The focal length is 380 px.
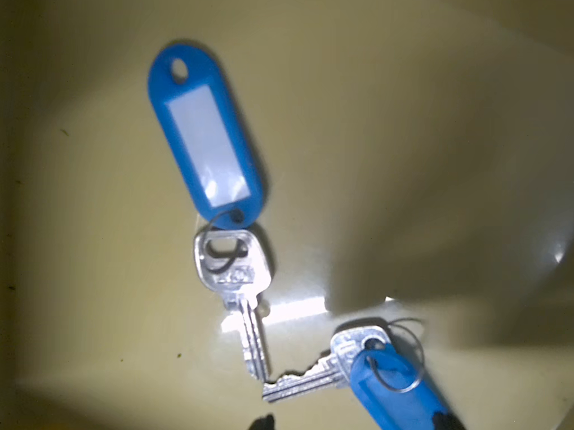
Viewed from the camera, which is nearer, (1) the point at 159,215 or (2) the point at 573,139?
(2) the point at 573,139

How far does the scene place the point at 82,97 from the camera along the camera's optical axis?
129 mm

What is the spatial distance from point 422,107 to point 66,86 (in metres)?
0.11

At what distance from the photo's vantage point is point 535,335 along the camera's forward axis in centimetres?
9.8

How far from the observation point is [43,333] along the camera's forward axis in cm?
17.1

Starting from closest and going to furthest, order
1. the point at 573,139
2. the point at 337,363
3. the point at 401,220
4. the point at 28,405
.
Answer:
1. the point at 573,139
2. the point at 401,220
3. the point at 337,363
4. the point at 28,405

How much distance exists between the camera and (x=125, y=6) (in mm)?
116

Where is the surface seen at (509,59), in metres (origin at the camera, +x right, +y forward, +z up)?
(0.053, 0.083, 0.034)

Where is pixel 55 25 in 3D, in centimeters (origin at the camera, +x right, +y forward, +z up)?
(-6.7, 12.5, 5.2)

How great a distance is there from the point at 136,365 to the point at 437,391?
115mm

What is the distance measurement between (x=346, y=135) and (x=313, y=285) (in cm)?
4.6

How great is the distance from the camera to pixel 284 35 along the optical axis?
10.2 cm

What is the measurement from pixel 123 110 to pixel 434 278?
4.13 inches

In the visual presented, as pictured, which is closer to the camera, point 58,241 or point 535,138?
point 535,138

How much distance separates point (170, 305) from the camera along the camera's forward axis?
14.5 centimetres

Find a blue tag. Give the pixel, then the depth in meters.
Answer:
(209, 140), 0.111 meters

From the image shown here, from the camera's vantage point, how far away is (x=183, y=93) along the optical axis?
0.11 m

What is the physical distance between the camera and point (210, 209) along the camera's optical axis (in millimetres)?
118
